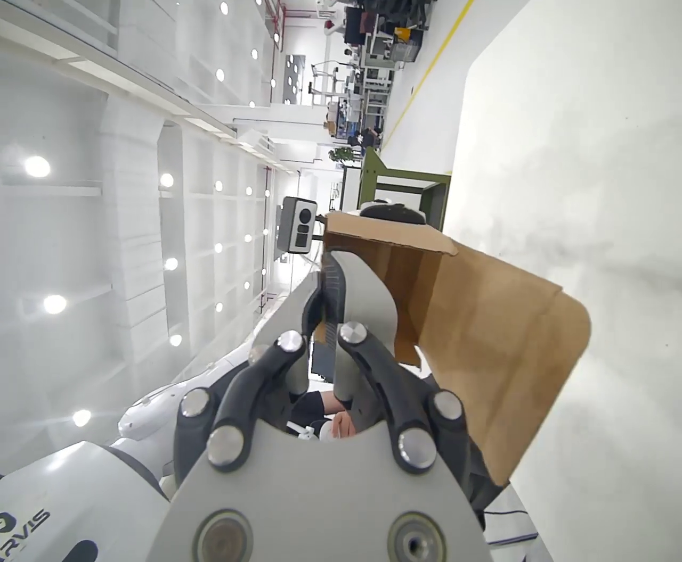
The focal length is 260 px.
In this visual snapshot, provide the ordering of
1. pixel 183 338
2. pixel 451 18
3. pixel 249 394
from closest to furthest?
pixel 249 394, pixel 451 18, pixel 183 338

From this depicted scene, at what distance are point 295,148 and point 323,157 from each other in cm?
75.4

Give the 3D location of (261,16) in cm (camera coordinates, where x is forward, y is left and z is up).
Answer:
(539.3, 146.5, 572.8)

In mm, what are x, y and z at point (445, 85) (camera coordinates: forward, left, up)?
(2341, -1139, 1790)

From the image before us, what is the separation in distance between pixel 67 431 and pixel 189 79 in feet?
17.98

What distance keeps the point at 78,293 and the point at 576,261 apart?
484.7 centimetres

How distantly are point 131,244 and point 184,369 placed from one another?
253.3 cm

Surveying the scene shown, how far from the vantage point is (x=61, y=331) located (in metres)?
3.18

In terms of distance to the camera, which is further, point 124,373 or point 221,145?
point 221,145

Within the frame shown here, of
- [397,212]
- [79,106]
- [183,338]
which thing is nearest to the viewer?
[397,212]

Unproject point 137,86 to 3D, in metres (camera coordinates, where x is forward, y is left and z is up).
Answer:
(3.227, 2.531, 2.465)

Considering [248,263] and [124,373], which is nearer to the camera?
[124,373]

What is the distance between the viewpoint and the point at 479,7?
1.69 m

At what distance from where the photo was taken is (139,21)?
312.9cm

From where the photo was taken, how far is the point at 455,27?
216.0 centimetres

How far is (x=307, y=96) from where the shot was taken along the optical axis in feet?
20.25

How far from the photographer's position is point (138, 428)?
38.3cm

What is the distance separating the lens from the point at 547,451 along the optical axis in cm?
23.0

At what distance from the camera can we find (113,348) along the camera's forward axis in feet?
12.73

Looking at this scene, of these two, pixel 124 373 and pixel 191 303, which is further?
pixel 191 303

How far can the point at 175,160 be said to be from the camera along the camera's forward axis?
14.530ft

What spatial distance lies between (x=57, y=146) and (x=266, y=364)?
15.419 feet

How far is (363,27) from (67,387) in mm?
6578
